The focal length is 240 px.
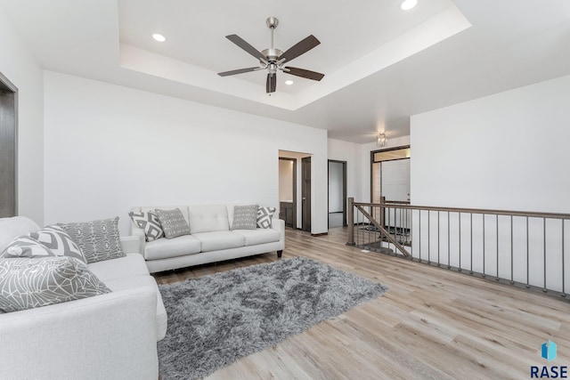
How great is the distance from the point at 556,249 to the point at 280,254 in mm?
3880

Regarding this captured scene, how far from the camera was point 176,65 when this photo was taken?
342 cm

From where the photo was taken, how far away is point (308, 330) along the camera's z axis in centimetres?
197

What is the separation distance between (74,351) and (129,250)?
1766 mm

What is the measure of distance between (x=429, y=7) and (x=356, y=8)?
716 millimetres

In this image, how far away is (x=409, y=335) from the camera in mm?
1892

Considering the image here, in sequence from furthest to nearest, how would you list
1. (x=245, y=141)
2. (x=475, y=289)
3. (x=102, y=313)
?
(x=245, y=141)
(x=475, y=289)
(x=102, y=313)

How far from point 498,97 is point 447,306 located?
341cm

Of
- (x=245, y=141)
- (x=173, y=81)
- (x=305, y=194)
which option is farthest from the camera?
(x=305, y=194)

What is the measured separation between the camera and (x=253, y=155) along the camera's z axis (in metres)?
4.86

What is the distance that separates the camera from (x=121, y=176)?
3582 mm

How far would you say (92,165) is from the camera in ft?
11.1

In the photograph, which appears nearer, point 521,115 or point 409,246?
point 521,115

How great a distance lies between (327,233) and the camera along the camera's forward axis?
623 cm

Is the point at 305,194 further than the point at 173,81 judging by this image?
Yes

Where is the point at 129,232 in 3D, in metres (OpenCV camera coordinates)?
(-2.37, 0.65, 3.66)

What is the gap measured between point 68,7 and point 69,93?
5.29 feet

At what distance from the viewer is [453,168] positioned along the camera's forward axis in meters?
4.28

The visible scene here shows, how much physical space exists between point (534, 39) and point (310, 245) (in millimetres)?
4183

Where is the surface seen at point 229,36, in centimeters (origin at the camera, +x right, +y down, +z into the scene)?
(-50, -137, 215)

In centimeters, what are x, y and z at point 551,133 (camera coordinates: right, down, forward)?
(366, -78, 329)

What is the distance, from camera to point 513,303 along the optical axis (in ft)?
8.03

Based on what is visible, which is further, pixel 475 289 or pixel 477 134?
pixel 477 134
